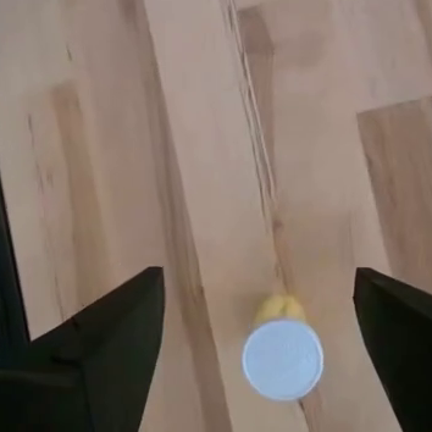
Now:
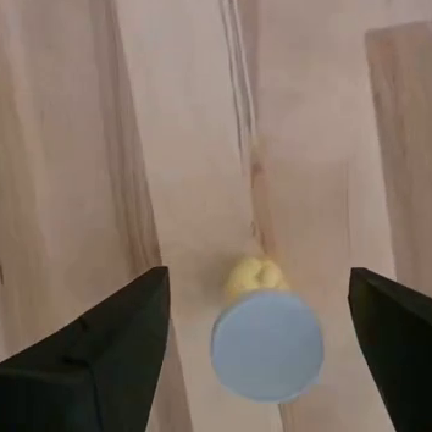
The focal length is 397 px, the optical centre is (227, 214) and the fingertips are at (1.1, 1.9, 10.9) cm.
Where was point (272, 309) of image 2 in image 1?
[285, 329]
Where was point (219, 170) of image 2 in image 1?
[247, 226]
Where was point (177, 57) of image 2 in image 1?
[212, 144]
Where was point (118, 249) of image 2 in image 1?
[173, 292]
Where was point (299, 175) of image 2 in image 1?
[311, 227]
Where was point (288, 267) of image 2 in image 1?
[306, 302]
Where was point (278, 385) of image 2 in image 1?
[294, 385]
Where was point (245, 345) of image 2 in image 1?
[267, 357]
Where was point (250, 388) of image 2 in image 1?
[273, 388]
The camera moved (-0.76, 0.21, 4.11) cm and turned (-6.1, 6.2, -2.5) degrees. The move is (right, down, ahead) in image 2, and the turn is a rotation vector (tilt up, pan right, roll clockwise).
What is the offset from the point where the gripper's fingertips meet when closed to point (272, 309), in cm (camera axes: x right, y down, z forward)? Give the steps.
Same point in image 1: (285, 329)
Lens distortion: small
Without the rotation = (285, 329) rotated by (6.1, -6.2, 2.5) degrees = (237, 285)
Shift in x = 237 - 272 = -35 px
Pixels from centre = 237 - 227 = 10 px
Depth = (focal length * move right - pixels from centre * move ahead) / shift = (397 * (-0.76) - 10 * 4.11) / (-35) = (-301.72 - 41.1) / (-35) = -342.82 / (-35) = 9.8 cm
Right of the camera = (x - centre x) * depth / focal length = (272 - 227) * 9.8 / 397 = 1.1 cm
Down from the camera = (y - centre y) * depth / focal length = (309 - 214) * 9.8 / 397 = 2.3 cm
Offset = (right, down, depth) - fingertips = (1.1, 2.3, 9.8) - (1.1, 1.9, 10.9) = (0.0, 0.4, -1.1) cm
Would closing now pinch that exact spot? yes
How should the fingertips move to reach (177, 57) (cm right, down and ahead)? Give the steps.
Same point in image 1: (212, 144)
Lens distortion: small
Without the rotation = (212, 144) rotated by (6.1, -6.2, 2.5) degrees = (172, 97)
Shift in y = 97 - 57 = 40 px
Pixels from centre = 97 - 214 = -117 px
Depth = (focal length * move down - pixels from centre * move ahead) / shift = (397 * 0.21 - (-117) * 4.11) / 40 = (83.37 - (-480.87)) / 40 = 564.24 / 40 = 14.1 cm
Right of the camera = (x - centre x) * depth / focal length = (177 - 227) * 14.1 / 397 = -1.8 cm
Down from the camera = (y - centre y) * depth / focal length = (57 - 214) * 14.1 / 397 = -5.6 cm
Offset = (right, down, depth) - fingertips = (-1.8, -5.6, 14.1) - (1.1, 1.9, 10.9) = (-2.9, -7.5, 3.2) cm
Would closing now pinch that exact spot? no
